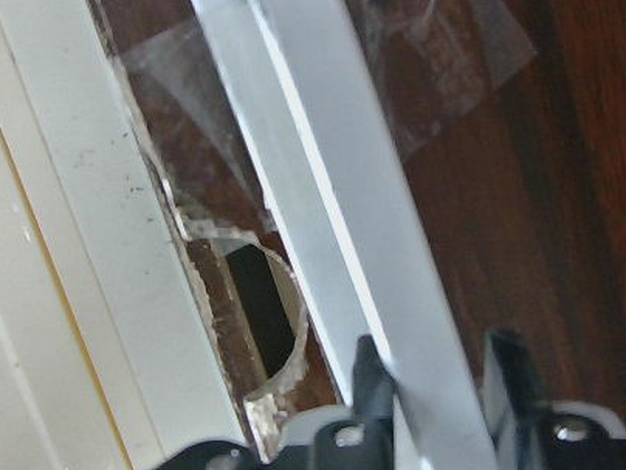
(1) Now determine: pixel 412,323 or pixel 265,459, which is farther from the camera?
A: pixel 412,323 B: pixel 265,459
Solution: B
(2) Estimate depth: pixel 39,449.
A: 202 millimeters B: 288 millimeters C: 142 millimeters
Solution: B
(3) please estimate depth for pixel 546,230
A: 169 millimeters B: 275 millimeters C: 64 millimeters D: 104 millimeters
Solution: B
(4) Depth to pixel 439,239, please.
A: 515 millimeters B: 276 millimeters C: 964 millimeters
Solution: B
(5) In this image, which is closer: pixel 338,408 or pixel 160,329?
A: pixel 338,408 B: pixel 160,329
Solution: A
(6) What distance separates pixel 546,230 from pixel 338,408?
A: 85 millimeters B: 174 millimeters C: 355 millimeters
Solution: B
